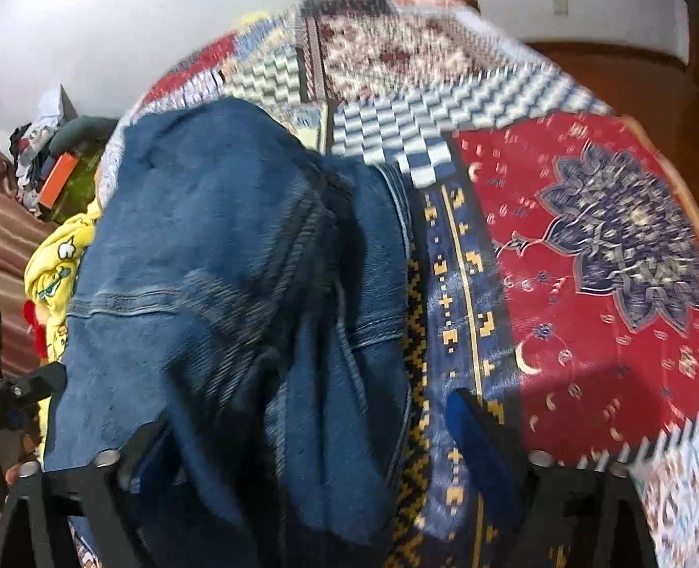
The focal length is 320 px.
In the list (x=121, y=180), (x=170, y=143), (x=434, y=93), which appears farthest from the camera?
(x=434, y=93)

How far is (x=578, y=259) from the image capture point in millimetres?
122

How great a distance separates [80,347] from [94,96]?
5.736 ft

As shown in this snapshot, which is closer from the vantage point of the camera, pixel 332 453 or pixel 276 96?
pixel 332 453

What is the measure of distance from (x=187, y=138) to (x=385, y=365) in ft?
0.479

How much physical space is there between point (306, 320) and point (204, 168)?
84 millimetres

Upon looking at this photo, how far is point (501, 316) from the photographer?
13.1 centimetres

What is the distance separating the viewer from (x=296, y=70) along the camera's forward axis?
1.013 feet

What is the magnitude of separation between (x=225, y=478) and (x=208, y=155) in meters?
0.131

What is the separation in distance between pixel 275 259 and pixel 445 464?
106 mm

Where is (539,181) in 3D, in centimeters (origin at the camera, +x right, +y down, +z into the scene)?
(10.9, -5.9, 15.0)

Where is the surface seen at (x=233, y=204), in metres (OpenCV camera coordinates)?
(-0.042, -0.030, 0.109)

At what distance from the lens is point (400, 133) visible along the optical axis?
22.2cm

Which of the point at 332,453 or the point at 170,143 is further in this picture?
the point at 170,143

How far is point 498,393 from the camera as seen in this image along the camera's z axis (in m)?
0.116

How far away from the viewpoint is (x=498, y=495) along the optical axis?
2.46 inches

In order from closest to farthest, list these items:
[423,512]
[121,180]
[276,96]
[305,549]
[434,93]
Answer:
1. [305,549]
2. [423,512]
3. [121,180]
4. [434,93]
5. [276,96]

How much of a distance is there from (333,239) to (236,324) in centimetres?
5.4

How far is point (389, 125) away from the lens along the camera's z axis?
0.770 feet

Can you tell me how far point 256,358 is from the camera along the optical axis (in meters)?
0.096

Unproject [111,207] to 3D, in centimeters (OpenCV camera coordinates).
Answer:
(-17.2, -6.1, 17.9)

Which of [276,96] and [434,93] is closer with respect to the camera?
[434,93]

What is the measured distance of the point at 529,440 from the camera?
0.100 metres
